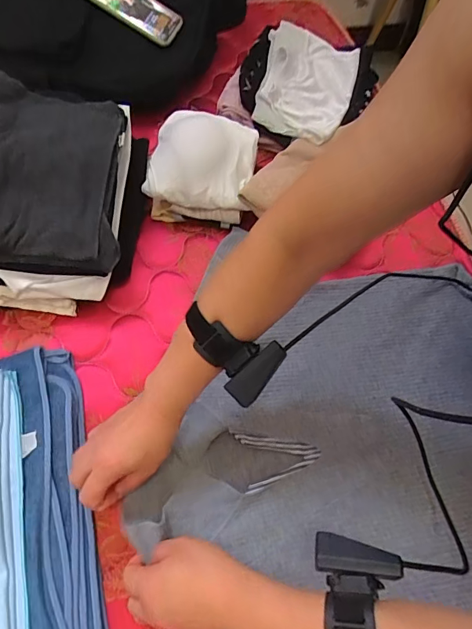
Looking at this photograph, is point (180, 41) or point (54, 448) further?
point (180, 41)

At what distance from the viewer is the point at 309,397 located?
21.57 inches

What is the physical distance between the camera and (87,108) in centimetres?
62.1

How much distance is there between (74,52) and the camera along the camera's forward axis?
0.717 metres

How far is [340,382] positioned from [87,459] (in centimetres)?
32.3

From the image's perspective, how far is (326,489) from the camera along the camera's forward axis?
0.495m

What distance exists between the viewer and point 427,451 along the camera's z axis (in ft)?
1.722

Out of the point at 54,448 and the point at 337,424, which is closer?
the point at 54,448

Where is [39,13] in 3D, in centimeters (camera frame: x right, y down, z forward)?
(-33.1, -50.8, 71.4)

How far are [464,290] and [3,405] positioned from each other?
632 millimetres

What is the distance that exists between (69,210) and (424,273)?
0.507 metres

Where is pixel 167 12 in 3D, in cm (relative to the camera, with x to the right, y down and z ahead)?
(-12.4, -54.6, 76.6)

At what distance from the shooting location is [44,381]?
51.1 centimetres

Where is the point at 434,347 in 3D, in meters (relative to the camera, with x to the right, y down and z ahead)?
(0.273, 0.046, 0.584)

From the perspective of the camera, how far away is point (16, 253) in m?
0.530

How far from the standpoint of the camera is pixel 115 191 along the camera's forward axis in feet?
1.948

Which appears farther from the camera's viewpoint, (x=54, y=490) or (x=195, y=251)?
(x=195, y=251)

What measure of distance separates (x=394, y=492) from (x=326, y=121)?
59.8 centimetres

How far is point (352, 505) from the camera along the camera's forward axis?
1.607 feet

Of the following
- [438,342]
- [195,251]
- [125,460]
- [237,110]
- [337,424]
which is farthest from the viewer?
[237,110]

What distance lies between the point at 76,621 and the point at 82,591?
0.025 m

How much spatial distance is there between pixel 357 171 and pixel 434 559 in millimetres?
436

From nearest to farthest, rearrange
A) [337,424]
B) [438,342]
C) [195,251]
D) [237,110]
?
[337,424] < [438,342] < [195,251] < [237,110]
